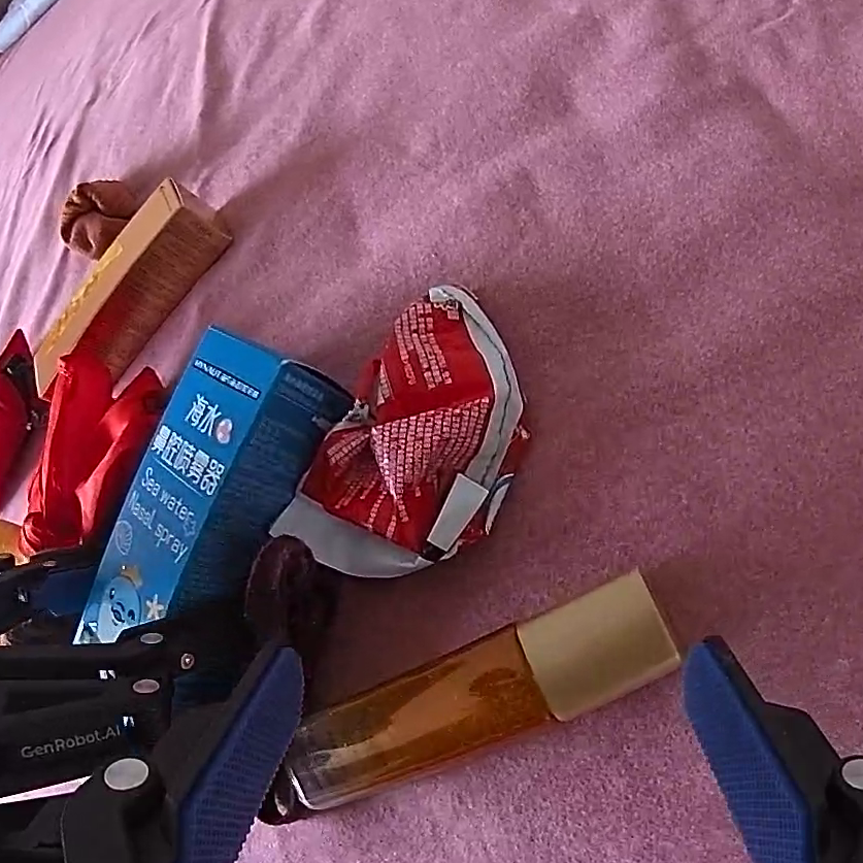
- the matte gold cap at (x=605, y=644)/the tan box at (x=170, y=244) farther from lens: the tan box
